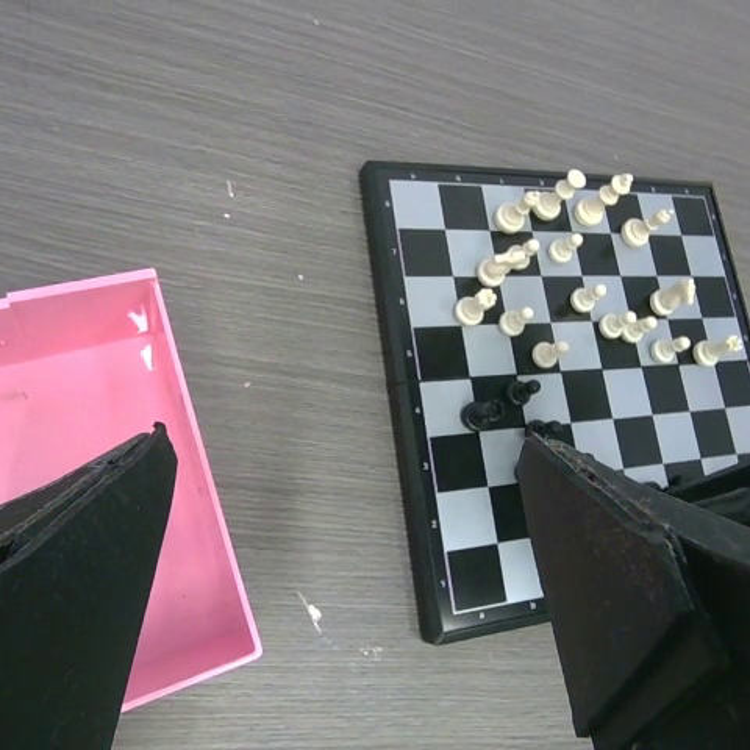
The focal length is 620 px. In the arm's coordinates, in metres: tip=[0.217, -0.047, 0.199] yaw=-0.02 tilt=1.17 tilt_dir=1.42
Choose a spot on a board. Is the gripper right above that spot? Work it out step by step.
Board: pixel (680, 421)
Going straight down, the gripper lands at: (251, 506)
Gap right in the image ≈ 0.273 m
Gap up in the image ≈ 0.056 m
Image right, in the arm's axes = (cos(yaw), sin(yaw)) = (cos(-0.02), sin(-0.02)) = (1.000, -0.020)
Image up, in the arm's axes = (-sin(yaw), cos(yaw)) = (0.020, 1.000)
Move = gap right × image right + gap up × image up = 0.273 × (1.000, -0.020) + 0.056 × (0.020, 1.000) = (0.274, 0.051) m
Target = tip + move = (0.217, -0.047) + (0.274, 0.051) = (0.491, 0.004) m
Distance to move = √(0.274² + 0.051²) = 0.279 m
Lined up (within 0.02 m)? 0.279 ≥ 0.02, so no
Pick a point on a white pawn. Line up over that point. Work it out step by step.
White pawn: pixel (638, 230)
Going straight down, the gripper lands at: (251, 506)
Gap right in the image ≈ 0.250 m
Gap up in the image ≈ 0.186 m
Image right, in the arm's axes = (cos(yaw), sin(yaw)) = (cos(-0.02), sin(-0.02)) = (1.000, -0.020)
Image up, in the arm's axes = (-sin(yaw), cos(yaw)) = (0.020, 1.000)
Move = gap right × image right + gap up × image up = 0.250 × (1.000, -0.020) + 0.186 × (0.020, 1.000) = (0.254, 0.181) m
Target = tip + move = (0.217, -0.047) + (0.254, 0.181) = (0.471, 0.134) m
Distance to move = √(0.254² + 0.181²) = 0.312 m
Lined up already (within 0.02 m)? 0.312 ≥ 0.02, so no
